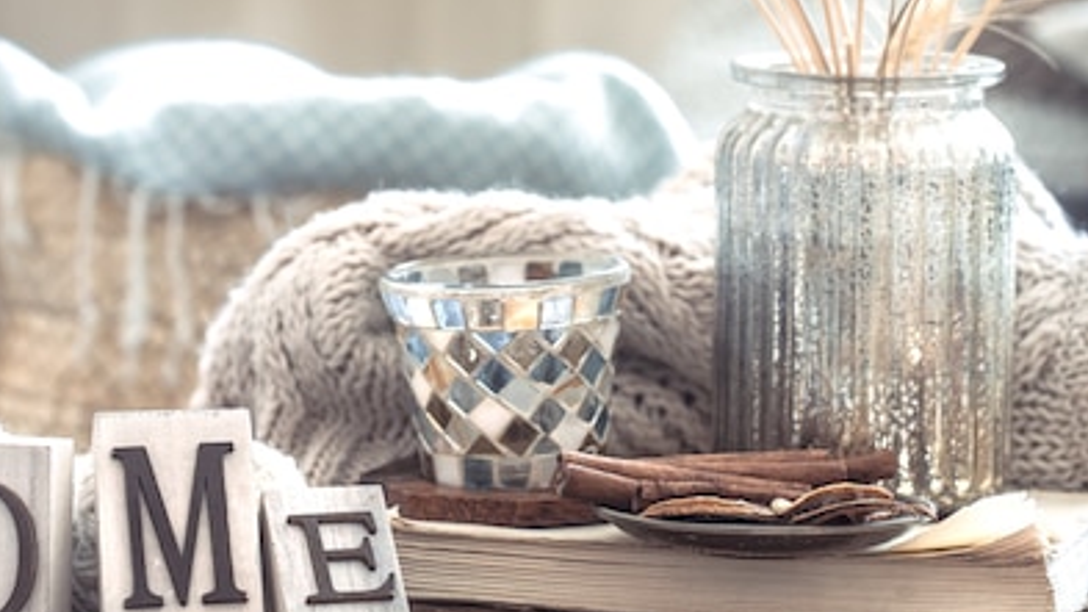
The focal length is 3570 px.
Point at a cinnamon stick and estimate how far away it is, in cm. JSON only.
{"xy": [712, 474], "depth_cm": 109.8}
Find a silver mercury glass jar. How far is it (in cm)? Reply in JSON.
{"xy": [870, 272], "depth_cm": 113.5}
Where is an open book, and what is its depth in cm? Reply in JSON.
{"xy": [793, 588], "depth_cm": 109.4}
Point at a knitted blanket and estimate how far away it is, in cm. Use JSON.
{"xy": [1075, 350], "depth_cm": 118.6}
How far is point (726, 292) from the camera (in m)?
1.163
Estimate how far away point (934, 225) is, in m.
1.135
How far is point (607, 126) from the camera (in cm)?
147.8
